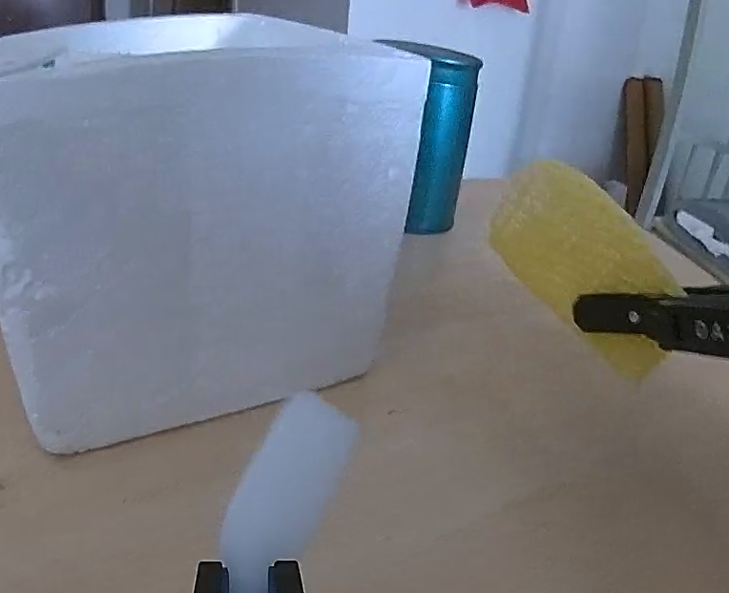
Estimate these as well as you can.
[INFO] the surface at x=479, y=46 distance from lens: 178 cm.
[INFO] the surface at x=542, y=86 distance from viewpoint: 201 cm.
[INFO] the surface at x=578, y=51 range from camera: 202 cm.
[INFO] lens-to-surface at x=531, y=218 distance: 30 cm.
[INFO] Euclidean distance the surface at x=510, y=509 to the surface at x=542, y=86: 207 cm.
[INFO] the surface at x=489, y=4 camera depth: 171 cm.
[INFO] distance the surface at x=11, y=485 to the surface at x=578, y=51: 231 cm.
